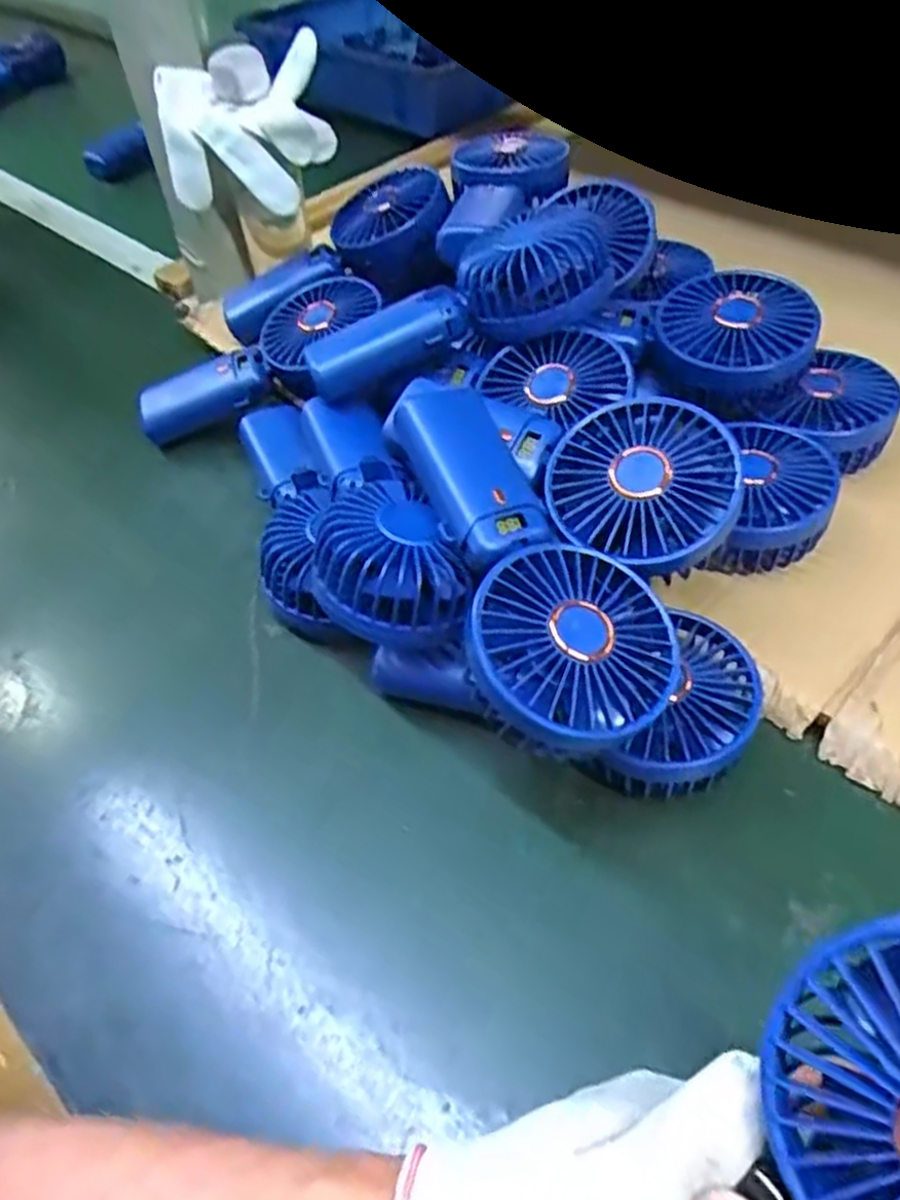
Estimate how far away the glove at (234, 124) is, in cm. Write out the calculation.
Edge pixels: (239, 44), (276, 220)
Real size ≈ 12.3 cm
Apparent size = √((276 - 239)² + (220 - 44)²) = 180 px
Focal length ≈ 810 px
Depth = focal length × real size / apparent size = 810 × 12.3 / 180 = 55.4 cm
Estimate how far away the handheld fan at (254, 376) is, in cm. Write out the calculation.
Edge pixels: (145, 435), (373, 288)
Real size ≈ 18.7 cm
Apparent size = √((373 - 145)² + (435 - 288)²) = 271 px
Depth = focal length × real size / apparent size = 810 × 18.7 / 271 = 55.9 cm
